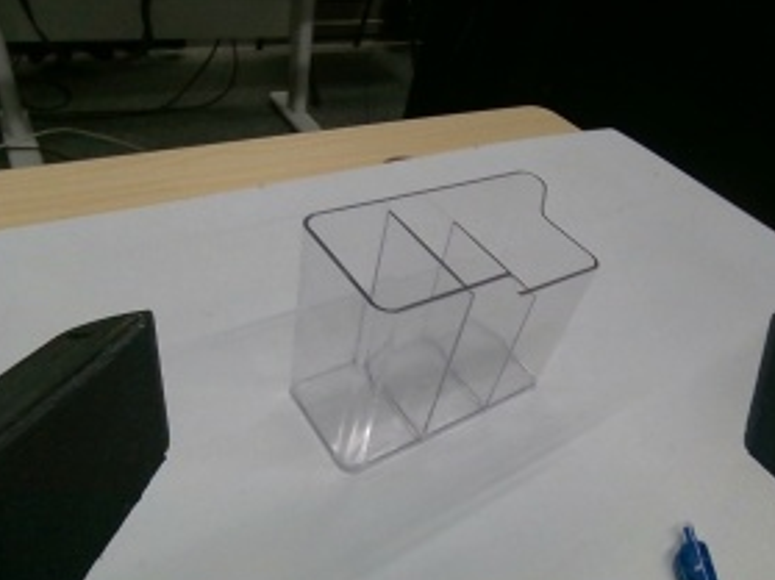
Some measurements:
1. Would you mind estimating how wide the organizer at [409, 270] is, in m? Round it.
About 0.14 m.
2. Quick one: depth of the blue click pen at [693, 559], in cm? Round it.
About 27 cm.
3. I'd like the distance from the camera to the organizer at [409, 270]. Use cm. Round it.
About 26 cm.
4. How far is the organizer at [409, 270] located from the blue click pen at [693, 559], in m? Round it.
About 0.18 m.
